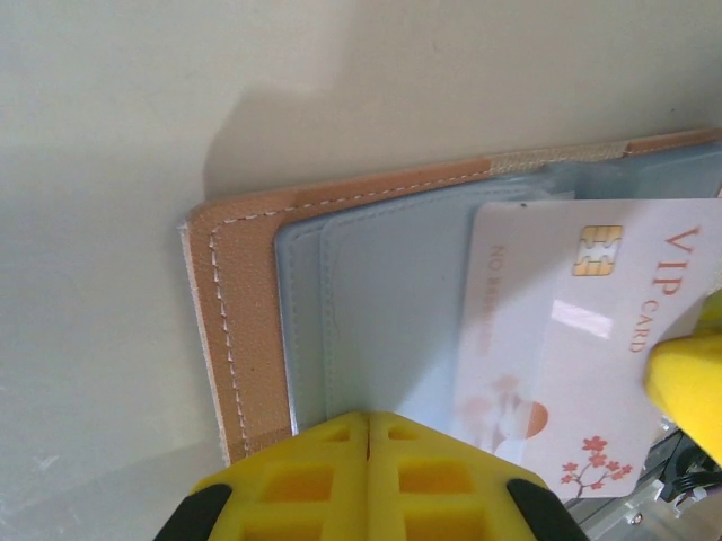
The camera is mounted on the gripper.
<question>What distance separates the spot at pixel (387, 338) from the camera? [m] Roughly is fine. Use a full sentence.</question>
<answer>The spot at pixel (387, 338) has a depth from the camera of 0.09 metres.</answer>
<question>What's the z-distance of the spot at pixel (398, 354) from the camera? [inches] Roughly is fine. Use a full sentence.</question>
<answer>The distance from the camera to the spot at pixel (398, 354) is 4 inches.</answer>
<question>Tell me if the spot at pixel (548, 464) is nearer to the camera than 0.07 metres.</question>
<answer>no</answer>
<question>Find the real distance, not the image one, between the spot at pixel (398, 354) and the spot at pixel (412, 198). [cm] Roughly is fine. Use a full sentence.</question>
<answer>The 3D distance between the spot at pixel (398, 354) and the spot at pixel (412, 198) comes to 3 centimetres.</answer>
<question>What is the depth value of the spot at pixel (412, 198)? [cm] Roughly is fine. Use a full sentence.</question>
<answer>The range from the camera to the spot at pixel (412, 198) is 8 centimetres.</answer>
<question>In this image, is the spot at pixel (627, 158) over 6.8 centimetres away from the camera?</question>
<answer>yes</answer>
